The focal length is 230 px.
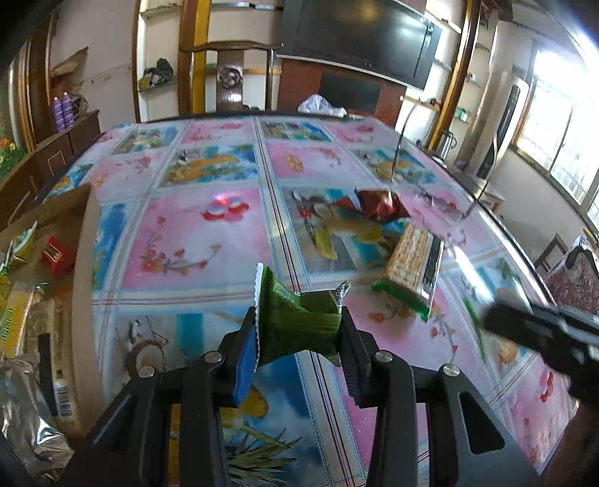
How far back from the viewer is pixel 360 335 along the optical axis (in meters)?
0.092

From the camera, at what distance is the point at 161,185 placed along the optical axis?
23.7 centimetres

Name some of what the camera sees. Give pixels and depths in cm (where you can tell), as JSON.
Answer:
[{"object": "red foil wrapper", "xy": [380, 204], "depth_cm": 21.3}, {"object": "long cracker pack", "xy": [410, 258], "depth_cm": 17.9}, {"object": "open cardboard box", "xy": [84, 262]}, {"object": "fruit-patterned tablecloth", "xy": [194, 239], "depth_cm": 18.5}, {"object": "crumpled green snack packet", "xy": [299, 311], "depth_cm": 10.6}]

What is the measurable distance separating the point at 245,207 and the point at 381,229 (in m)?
0.141

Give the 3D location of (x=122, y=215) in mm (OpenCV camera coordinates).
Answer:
(-190, -40, 195)

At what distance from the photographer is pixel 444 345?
0.479 ft

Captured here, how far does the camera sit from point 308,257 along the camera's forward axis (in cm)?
18.8

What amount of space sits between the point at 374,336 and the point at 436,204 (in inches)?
9.44

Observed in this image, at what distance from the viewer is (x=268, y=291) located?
0.109 m

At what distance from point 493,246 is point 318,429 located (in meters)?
0.313

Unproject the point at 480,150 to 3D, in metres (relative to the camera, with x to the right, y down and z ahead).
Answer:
(2.137, -1.195, 1.857)

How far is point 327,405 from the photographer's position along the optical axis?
11.2 centimetres

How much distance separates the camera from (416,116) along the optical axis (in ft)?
5.455

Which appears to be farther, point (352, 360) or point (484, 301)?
point (484, 301)

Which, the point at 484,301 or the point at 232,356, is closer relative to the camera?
the point at 232,356

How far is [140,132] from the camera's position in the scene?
0.359 m

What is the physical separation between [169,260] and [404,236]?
20.7cm

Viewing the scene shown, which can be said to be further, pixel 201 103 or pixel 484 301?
pixel 201 103
